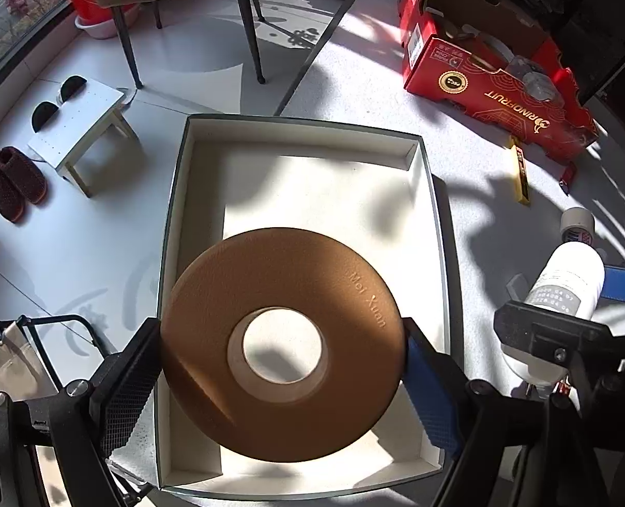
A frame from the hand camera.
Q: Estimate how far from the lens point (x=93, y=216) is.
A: 73.6 cm
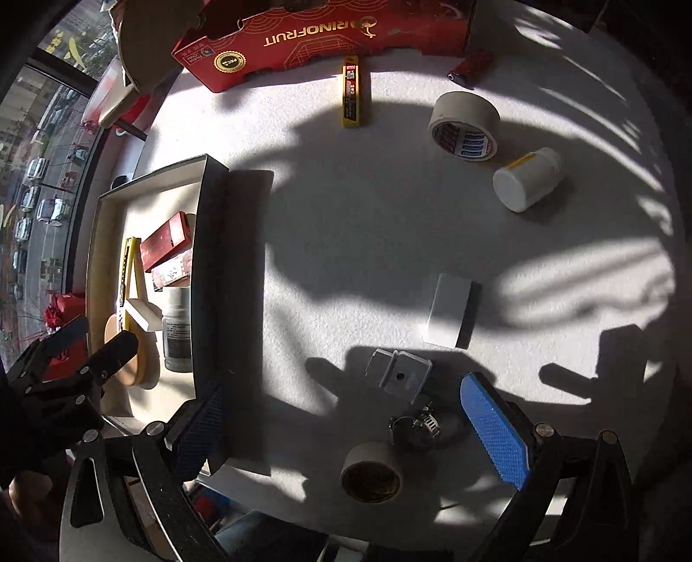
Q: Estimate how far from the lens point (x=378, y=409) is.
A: 19.3 cm
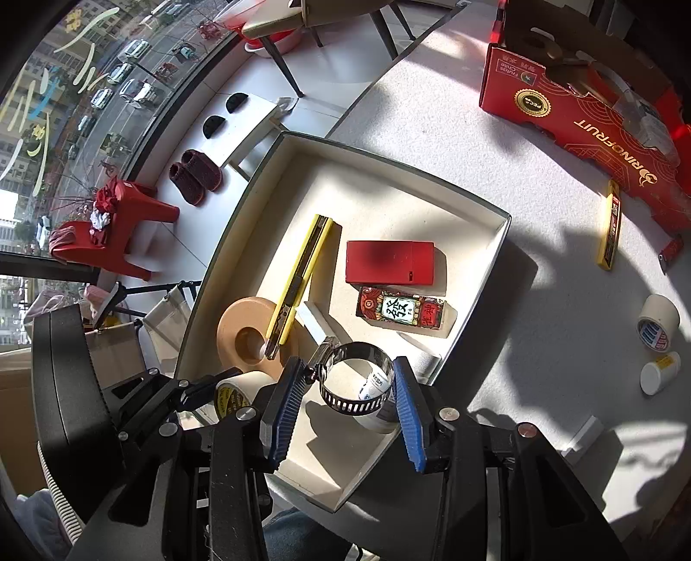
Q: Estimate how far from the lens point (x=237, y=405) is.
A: 17.0 cm
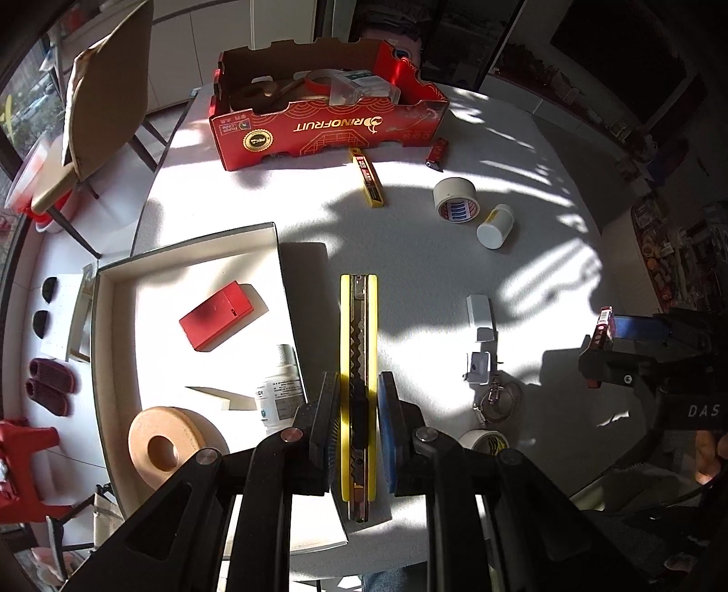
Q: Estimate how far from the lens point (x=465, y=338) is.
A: 27.2 cm
